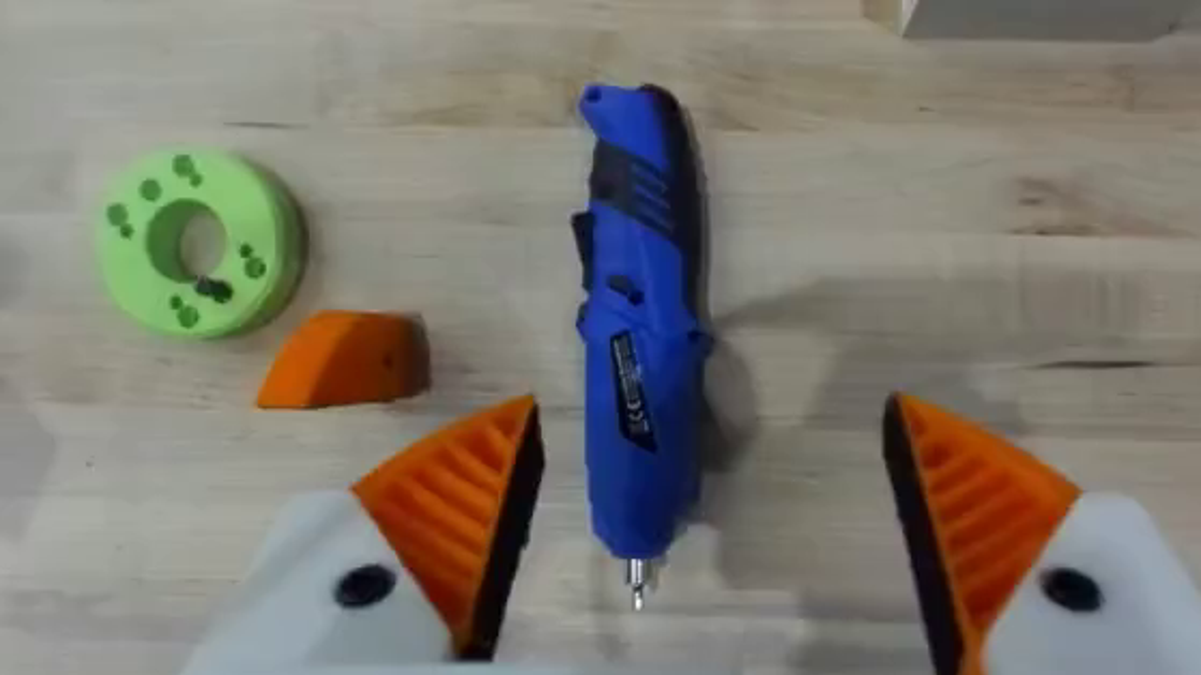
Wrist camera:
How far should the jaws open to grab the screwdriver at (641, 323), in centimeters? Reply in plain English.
The screwdriver at (641, 323) is approximately 5.5 cm in width.
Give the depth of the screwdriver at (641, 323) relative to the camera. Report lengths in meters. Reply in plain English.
The range from the camera to the screwdriver at (641, 323) is 0.326 m.
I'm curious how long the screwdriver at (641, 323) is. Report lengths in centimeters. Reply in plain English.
The longest visible dimension of the screwdriver at (641, 323) is 20.1 cm.
